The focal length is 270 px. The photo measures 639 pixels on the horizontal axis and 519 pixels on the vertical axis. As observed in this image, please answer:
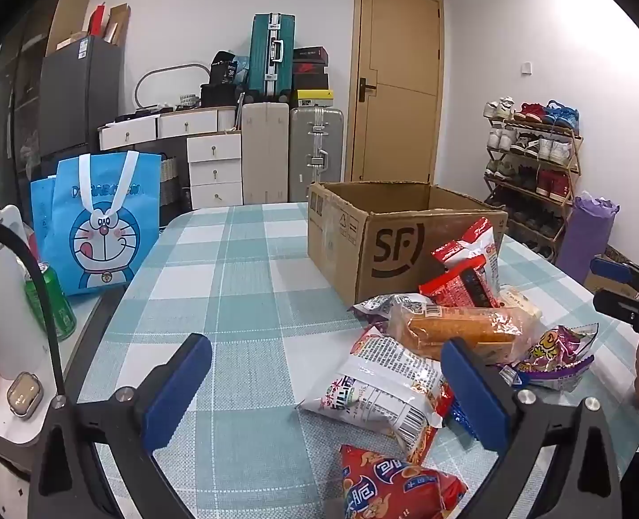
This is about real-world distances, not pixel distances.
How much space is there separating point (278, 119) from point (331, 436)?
207.1 centimetres

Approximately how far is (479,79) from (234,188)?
8.842 feet

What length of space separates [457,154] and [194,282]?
3125 millimetres

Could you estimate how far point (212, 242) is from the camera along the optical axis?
1.741ft

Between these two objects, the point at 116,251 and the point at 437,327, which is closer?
the point at 437,327

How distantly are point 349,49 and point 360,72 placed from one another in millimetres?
275

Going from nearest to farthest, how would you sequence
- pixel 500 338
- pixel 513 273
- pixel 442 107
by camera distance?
pixel 500 338
pixel 513 273
pixel 442 107

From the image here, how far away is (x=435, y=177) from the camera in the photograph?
10.029 feet

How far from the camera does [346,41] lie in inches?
81.12

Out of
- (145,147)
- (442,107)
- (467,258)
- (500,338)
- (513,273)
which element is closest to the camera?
(500,338)

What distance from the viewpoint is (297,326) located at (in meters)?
0.33

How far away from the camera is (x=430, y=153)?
111.31 inches

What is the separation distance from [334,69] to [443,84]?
4.502 feet

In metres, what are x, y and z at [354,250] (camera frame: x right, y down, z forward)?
(0.040, -0.010, 0.309)

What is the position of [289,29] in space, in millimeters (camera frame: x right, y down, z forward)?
(-261, -1870, 1637)

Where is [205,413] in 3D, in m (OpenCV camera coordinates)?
(-0.102, 0.138, 0.202)

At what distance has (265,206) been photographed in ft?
2.44

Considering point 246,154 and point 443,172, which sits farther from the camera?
point 443,172

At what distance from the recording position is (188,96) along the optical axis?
73.44 inches

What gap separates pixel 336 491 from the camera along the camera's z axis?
149 mm

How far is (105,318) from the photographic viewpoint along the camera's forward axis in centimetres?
49.1

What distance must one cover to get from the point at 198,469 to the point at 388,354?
0.18m
